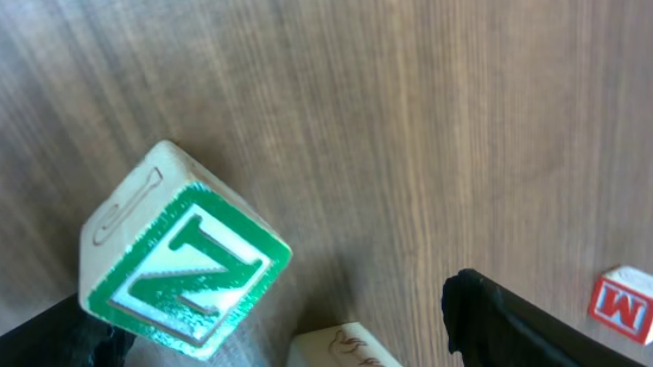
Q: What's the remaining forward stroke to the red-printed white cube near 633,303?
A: 0.093 meters along the approach axis.
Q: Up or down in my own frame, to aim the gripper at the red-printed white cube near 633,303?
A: You'd move down.
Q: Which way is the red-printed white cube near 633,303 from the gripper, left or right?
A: My answer: right.
